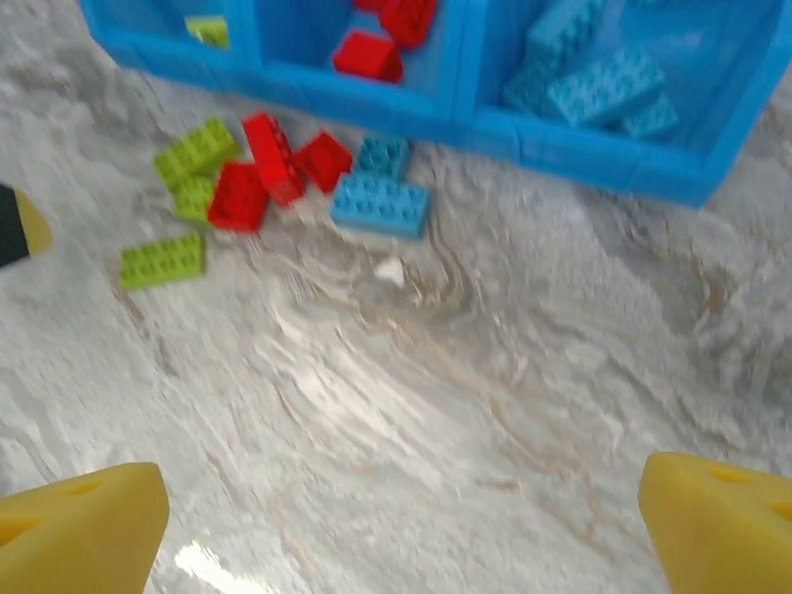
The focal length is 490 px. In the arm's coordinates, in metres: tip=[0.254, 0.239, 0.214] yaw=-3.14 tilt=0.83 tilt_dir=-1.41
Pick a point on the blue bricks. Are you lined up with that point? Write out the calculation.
Blue bricks: at (380, 204)
Going straight down, the gripper lands at: (465, 484)
Offset right in the image ≈ -0.043 m
Offset up in the image ≈ 0.174 m
Image right, in the arm's axes = (cos(yaw), sin(yaw)) = (cos(-3.14), sin(-3.14)) = (-1.000, -0.002)
Image up, in the arm's axes = (-sin(yaw), cos(yaw)) = (0.002, -1.000)
Move = offset right × image right + offset up × image up = -0.043 × (-1.000, -0.002) + 0.174 × (0.002, -1.000) = (0.043, -0.174) m
New position = tip + move = (0.254, 0.239) + (0.043, -0.174) = (0.297, 0.065) m
Length of the move = √(0.043² + (-0.174)²) = 0.179 m
Lined up (within 0.02 m)? 0.179 ≥ 0.02, so no
